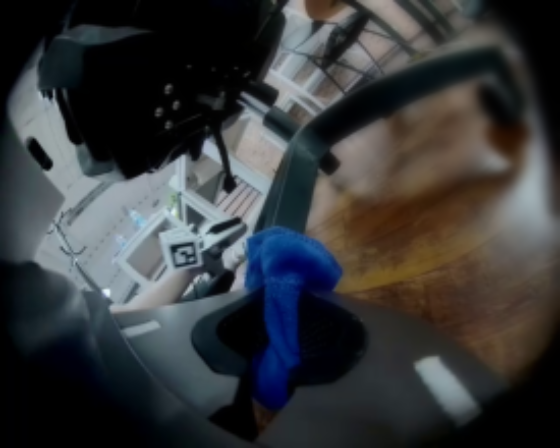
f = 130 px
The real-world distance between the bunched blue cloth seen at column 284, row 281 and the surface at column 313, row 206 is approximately 33.5 centimetres.
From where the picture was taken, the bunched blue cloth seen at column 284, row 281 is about 9.4 centimetres away.
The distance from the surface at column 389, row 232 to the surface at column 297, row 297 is 14.3 centimetres.
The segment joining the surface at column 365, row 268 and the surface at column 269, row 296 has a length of 12.7 centimetres.
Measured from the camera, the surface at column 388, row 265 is 12.2 centimetres away.
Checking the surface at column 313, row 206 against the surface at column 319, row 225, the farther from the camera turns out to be the surface at column 313, row 206.
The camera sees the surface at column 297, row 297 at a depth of 9.5 centimetres.
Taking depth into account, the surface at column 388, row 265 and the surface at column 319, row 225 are 19.3 centimetres apart.
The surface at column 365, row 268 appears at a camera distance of 14.7 centimetres.
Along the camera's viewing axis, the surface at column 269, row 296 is 9.3 centimetres out.
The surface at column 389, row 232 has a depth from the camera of 14.3 centimetres.
